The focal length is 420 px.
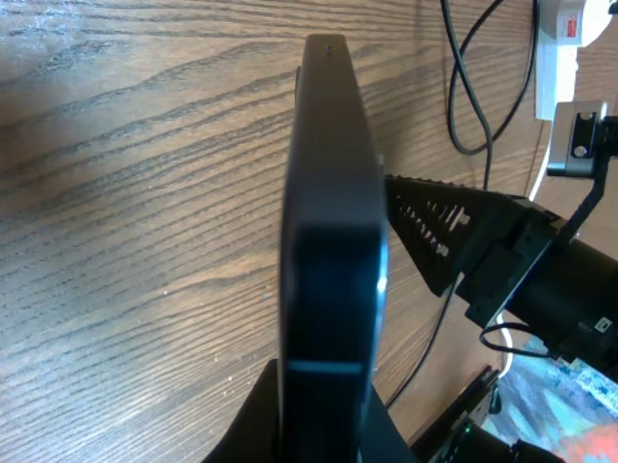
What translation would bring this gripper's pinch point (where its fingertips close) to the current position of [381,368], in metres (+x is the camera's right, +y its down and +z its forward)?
(0.077, 0.105, 0.332)

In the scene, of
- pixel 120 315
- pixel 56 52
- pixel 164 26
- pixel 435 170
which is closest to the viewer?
pixel 56 52

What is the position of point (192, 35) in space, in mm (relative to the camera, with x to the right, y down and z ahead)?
(-54, -92, 193)

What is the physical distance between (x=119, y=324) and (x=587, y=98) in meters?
0.753

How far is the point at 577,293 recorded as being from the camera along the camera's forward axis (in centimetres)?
22.1

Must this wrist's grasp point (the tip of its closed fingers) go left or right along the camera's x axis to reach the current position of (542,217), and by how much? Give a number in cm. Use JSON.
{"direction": "right", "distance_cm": 13.1}

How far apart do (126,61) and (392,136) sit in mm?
207

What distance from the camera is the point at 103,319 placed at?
20.0 centimetres

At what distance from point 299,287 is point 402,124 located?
1.012 ft

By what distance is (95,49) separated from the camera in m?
0.166

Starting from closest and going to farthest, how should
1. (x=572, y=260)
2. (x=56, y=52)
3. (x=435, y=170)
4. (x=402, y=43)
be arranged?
1. (x=56, y=52)
2. (x=572, y=260)
3. (x=402, y=43)
4. (x=435, y=170)

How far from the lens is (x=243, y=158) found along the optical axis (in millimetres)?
233

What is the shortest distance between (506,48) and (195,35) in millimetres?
351

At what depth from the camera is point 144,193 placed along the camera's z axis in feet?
0.648

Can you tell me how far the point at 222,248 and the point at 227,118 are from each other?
7.3 centimetres

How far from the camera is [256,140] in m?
0.235

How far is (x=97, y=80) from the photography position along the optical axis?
0.557 feet

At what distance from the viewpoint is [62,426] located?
0.201m

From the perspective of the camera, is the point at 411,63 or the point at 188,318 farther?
the point at 411,63

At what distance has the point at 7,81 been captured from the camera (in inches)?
5.84

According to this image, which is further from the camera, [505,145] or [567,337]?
[505,145]

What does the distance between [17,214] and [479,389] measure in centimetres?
66.7

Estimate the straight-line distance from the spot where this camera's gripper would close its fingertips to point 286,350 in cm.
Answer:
4.9

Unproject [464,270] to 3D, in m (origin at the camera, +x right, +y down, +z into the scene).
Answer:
(0.086, 0.022, 0.235)

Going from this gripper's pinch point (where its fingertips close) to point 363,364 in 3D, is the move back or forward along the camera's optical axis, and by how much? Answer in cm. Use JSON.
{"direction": "back", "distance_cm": 4.5}

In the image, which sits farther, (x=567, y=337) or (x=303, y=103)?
(x=567, y=337)

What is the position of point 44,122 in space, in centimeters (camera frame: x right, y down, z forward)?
(-10.4, -4.3, 16.0)
